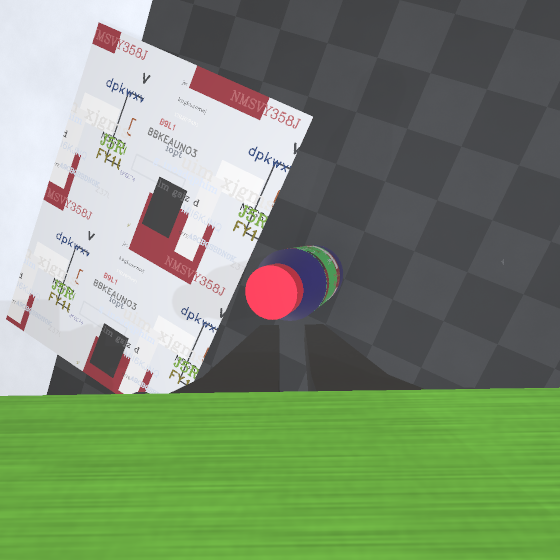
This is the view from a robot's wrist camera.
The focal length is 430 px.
estimated 3D distance, pixel 129,76 to the bottle at 294,282 (centimetres) = 26
farther from viewpoint the bottle at 294,282 vs pixel 129,76 = pixel 129,76
estimated depth of pixel 344,169 (centimetres) = 32
pixel 364,83 observed depth (centimetres) = 31
pixel 143,206 distance from lens (centimetres) = 38
pixel 41,352 observed depth (centimetres) = 43
distance camera to pixel 545,276 (centimetres) = 29
pixel 41,352 ↔ pixel 364,83 distance (centimetres) = 39
